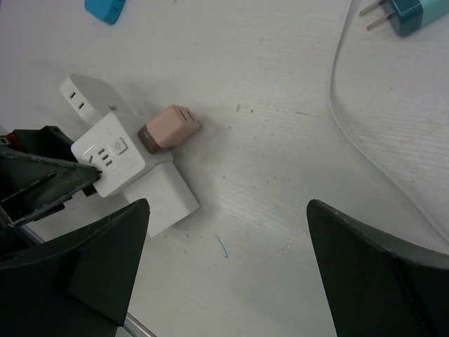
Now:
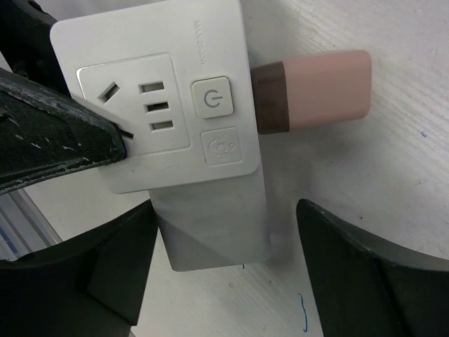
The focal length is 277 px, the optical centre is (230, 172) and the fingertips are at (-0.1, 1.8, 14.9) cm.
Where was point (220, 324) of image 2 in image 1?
[188, 282]
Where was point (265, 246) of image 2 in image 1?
[185, 205]
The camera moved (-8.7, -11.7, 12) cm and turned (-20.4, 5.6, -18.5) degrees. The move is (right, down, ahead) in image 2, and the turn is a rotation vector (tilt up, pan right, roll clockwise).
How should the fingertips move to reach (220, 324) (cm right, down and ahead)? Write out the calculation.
Same point in image 1: (188, 282)
Lens distortion: small
Without the rotation = (188, 282) rotated by (20.4, -5.6, 18.5) degrees = (147, 159)
Disparity in y = 159 - 324 = -165 px
Pixels from centre = 159 - 172 = -13 px
Depth = (focal length × move down - pixels from centre × move ahead) / disparity = (277 × (-11.7) - (-13) × 12) / (-165) = (-3240.9 - (-156)) / (-165) = -3084.9 / (-165) = 18.7 cm
Right of the camera = (x - centre x) × depth / focal length = (220 - 230) × 18.7 / 277 = -0.7 cm
Down from the camera = (y - centre y) × depth / focal length = (324 - 172) × 18.7 / 277 = 10.3 cm
Offset = (right, down, depth) - fingertips = (-0.7, 10.3, 18.7) - (-0.1, 1.8, 14.9) = (-0.6, 8.5, 3.8) cm
Is that point where the fingertips would close? no
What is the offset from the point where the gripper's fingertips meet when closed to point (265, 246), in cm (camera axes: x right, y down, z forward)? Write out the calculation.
Same point in image 1: (185, 205)
Lens distortion: small
Without the rotation = (185, 205) rotated by (20.4, -5.6, 18.5) degrees = (163, 84)
Disparity in y = 84 - 246 = -162 px
Pixels from centre = 84 - 172 = -88 px
Depth = (focal length × move down - pixels from centre × move ahead) / disparity = (277 × (-11.7) - (-88) × 12) / (-162) = (-3240.9 - (-1056)) / (-162) = -2184.9 / (-162) = 13.5 cm
Right of the camera = (x - centre x) × depth / focal length = (265 - 230) × 13.5 / 277 = 1.7 cm
Down from the camera = (y - centre y) × depth / focal length = (246 - 172) × 13.5 / 277 = 3.6 cm
Offset = (right, down, depth) - fingertips = (1.7, 3.6, 13.5) - (-0.1, 1.8, 14.9) = (1.8, 1.8, -1.4) cm
Is that point where the fingertips would close? yes
